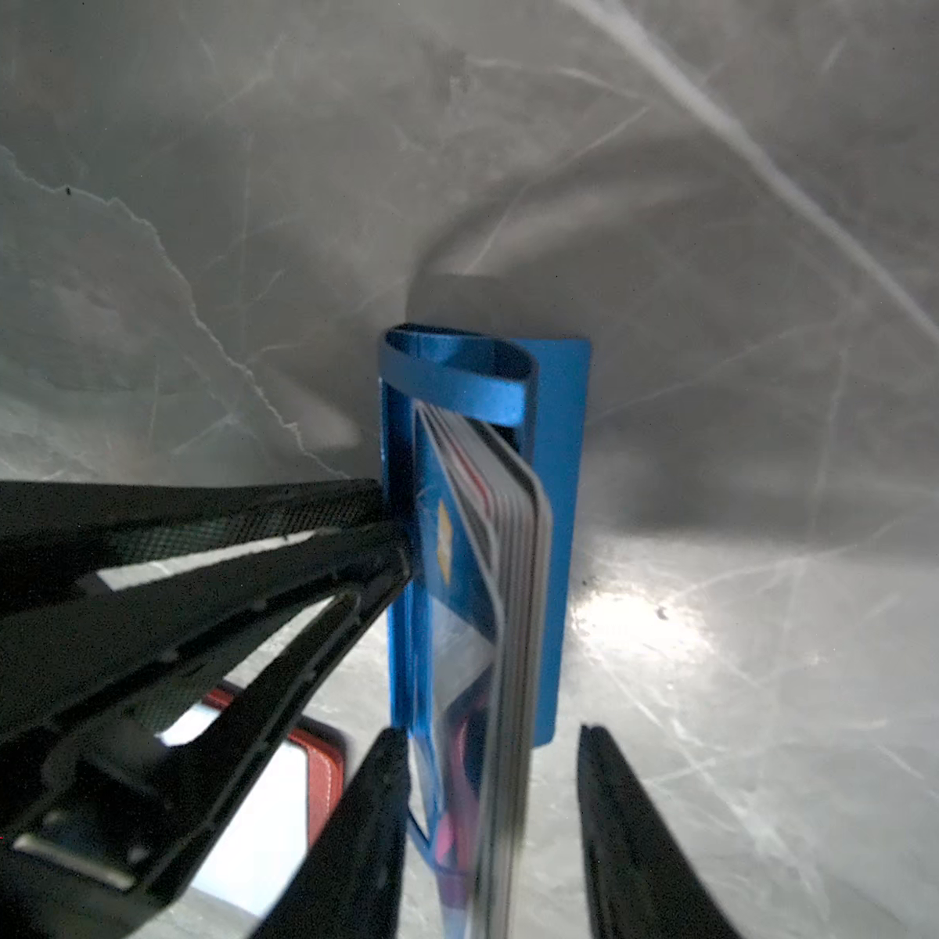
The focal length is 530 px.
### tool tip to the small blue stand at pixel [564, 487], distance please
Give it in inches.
2.1 inches

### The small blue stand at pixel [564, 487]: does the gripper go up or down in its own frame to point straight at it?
up

